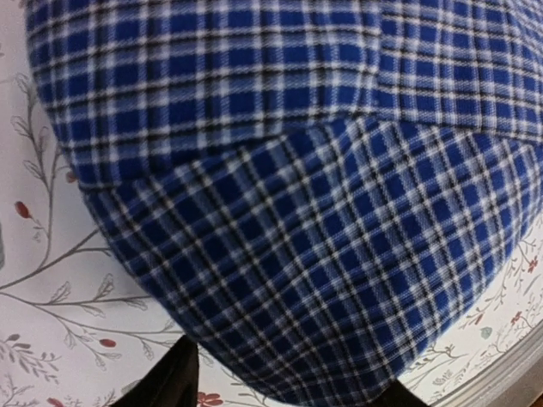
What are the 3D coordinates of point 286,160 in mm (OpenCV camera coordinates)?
(3, -10, 67)

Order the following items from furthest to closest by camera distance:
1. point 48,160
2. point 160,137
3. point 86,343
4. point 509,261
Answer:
point 509,261 → point 86,343 → point 48,160 → point 160,137

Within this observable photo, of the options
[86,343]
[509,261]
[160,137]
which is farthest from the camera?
[509,261]

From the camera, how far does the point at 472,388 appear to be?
0.224m

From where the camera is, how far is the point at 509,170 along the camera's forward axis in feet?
0.205

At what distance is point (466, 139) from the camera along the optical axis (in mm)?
65

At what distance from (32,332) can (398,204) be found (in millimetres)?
168

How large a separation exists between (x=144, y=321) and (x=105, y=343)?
0.027 m

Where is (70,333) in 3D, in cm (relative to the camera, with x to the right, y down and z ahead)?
(-9.6, 6.3, 10.8)

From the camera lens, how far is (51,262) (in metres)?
0.098

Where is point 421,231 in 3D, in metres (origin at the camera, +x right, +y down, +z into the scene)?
(0.036, 0.007, 0.064)

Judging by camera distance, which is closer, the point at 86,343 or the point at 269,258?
the point at 269,258

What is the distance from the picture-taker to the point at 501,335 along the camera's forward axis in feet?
0.664

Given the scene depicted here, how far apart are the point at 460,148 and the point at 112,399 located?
0.648 ft

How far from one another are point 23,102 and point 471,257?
0.513ft

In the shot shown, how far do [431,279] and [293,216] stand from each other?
0.038 m

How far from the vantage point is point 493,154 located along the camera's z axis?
6.3cm

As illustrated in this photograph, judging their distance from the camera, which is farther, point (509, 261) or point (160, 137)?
point (509, 261)

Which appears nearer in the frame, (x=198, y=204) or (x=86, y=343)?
(x=198, y=204)

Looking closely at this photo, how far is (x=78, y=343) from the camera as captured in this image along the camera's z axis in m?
0.110

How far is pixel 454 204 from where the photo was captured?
0.210 ft

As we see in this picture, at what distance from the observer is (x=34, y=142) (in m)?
0.084
